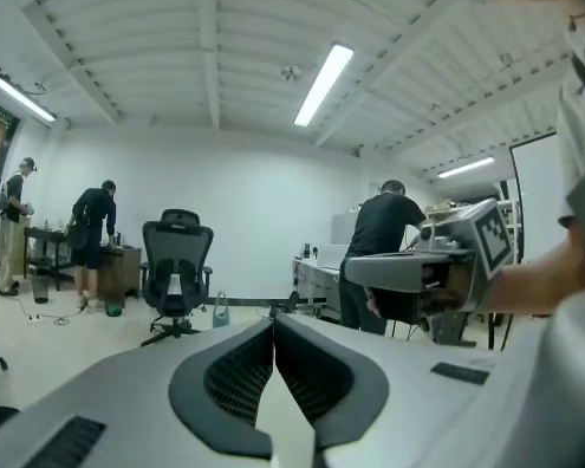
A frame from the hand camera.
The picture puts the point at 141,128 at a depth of 2.02 metres.
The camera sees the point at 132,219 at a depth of 2.01 metres.
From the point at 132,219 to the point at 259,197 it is 1.96 metres.
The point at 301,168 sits 2.89 metres from the camera.
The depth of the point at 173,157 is 2.21 metres.
